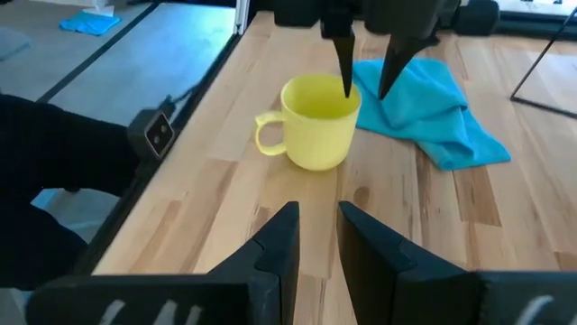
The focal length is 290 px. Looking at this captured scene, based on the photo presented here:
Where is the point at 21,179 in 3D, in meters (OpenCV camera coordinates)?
(-0.529, 0.030, 0.562)

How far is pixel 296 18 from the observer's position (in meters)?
0.26

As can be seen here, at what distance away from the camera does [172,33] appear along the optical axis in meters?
2.29

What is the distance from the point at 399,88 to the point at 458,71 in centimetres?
16.6

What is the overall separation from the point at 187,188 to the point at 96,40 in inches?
98.53

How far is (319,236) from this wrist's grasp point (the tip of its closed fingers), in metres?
0.22

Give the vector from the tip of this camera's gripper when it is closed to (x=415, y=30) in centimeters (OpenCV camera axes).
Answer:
(7.8, -11.6, 10.5)

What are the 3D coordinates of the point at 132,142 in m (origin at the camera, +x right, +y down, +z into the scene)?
(-0.186, -0.025, 0.336)

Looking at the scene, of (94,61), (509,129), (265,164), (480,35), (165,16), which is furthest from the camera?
(165,16)

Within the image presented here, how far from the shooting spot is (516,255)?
0.31 metres

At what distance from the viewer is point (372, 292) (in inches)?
2.80

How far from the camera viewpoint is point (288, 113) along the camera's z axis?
308 millimetres

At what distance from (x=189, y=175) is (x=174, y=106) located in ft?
0.35

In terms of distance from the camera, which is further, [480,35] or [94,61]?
[94,61]

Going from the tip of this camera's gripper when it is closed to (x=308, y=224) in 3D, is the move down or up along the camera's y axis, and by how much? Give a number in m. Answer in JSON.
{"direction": "down", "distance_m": 0.049}

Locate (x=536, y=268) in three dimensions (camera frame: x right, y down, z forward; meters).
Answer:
(0.251, 0.108, 0.300)

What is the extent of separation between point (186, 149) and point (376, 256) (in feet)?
1.20

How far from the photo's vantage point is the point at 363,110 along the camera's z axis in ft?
1.42

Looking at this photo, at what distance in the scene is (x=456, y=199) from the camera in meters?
0.35

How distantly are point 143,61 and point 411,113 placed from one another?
212.8 centimetres

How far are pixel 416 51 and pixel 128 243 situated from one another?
35.4 centimetres

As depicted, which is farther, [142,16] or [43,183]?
[142,16]

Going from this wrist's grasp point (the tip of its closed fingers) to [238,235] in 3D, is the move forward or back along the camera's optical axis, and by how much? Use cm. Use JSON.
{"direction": "forward", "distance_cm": 21.0}

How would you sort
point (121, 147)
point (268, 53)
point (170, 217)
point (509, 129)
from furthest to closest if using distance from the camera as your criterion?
point (121, 147) > point (268, 53) > point (509, 129) > point (170, 217)

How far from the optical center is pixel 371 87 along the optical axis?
0.45 m

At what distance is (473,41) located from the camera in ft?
1.89

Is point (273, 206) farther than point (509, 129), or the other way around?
point (509, 129)
